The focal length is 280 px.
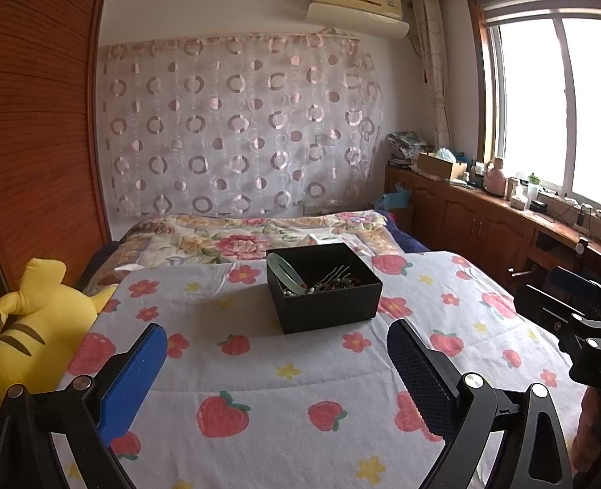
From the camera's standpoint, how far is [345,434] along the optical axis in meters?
0.20

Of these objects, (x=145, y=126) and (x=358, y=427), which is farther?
(x=145, y=126)

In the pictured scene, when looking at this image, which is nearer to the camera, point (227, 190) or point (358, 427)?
point (358, 427)

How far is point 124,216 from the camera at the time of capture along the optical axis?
193.5cm

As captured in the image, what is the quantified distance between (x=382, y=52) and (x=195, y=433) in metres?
2.67

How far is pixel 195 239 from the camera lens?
120.1cm

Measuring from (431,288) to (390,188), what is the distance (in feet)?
6.68

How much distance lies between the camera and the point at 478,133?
1.67 m

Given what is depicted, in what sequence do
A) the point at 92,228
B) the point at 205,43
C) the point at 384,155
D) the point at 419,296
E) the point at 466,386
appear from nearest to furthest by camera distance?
the point at 466,386 → the point at 419,296 → the point at 92,228 → the point at 205,43 → the point at 384,155

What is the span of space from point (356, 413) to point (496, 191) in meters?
1.81

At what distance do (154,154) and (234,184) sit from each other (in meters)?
0.70

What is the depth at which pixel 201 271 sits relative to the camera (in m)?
0.45

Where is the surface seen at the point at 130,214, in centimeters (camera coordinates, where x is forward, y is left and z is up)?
(194.5, 139.6, 25.4)

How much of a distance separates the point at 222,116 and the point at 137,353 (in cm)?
211.3

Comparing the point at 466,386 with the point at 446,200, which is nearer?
the point at 466,386

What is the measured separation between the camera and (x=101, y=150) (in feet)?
5.51

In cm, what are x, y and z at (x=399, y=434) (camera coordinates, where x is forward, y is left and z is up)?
(19.4, -9.4, -17.1)

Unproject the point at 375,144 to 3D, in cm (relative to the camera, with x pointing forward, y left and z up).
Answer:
(221.9, -66.3, 86.1)

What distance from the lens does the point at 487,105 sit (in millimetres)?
1517

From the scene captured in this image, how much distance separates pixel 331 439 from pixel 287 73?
2227 millimetres

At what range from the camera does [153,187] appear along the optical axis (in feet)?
6.31

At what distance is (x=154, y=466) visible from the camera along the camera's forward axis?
0.477 feet

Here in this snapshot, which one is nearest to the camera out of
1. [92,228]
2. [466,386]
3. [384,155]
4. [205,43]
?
[466,386]
